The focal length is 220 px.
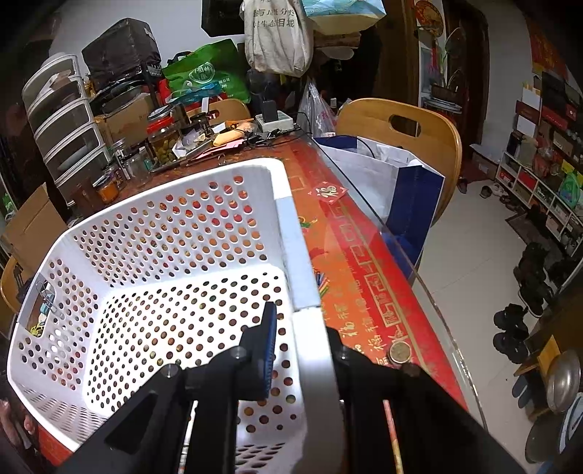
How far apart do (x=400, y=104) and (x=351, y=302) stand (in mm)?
524

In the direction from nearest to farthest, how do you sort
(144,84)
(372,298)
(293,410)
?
(293,410) → (372,298) → (144,84)

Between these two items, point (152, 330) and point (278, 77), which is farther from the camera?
point (278, 77)

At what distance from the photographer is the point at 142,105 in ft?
2.499

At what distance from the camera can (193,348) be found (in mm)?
169

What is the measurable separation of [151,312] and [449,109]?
2289 mm

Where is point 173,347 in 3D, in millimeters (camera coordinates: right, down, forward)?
(-105, 88, 170)

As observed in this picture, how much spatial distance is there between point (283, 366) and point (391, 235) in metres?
0.218

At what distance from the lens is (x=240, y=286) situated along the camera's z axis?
0.208m

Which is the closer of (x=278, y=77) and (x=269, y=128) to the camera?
(x=269, y=128)

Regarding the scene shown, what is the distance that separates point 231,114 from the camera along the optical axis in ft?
3.023

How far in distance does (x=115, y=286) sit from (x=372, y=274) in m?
0.320

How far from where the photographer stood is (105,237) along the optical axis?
173 millimetres

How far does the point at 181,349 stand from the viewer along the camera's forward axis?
0.567 ft

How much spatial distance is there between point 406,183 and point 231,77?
3.373 feet

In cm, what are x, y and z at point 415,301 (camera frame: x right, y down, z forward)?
(13.9, 5.6, 21.0)

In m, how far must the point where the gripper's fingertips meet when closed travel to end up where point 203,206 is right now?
0.110

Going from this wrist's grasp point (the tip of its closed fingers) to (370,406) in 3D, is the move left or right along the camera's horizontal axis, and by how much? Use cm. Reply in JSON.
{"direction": "right", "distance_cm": 2.3}

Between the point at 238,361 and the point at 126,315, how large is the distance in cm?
21.3

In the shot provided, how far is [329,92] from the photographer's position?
74.4 cm

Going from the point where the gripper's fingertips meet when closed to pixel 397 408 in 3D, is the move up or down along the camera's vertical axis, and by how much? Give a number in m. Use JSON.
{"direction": "down", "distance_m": 0.019}

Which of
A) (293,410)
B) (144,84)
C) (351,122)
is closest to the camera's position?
(293,410)

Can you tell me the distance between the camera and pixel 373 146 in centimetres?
54.8

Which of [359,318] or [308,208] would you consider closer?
[359,318]

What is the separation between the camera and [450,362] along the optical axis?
15.7 centimetres

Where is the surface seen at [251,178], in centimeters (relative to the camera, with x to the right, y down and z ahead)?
(-2.8, -5.5, 16.4)

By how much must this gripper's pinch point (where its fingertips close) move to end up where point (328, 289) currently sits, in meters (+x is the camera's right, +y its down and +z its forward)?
(0.042, 0.007, 0.109)
